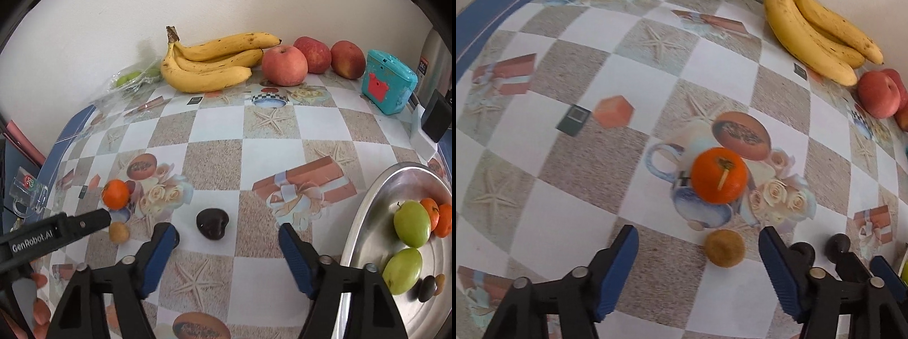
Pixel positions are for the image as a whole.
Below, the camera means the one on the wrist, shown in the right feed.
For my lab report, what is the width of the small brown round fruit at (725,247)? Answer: 27 mm.
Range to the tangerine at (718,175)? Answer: 127 mm.
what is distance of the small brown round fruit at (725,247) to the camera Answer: 127 mm.
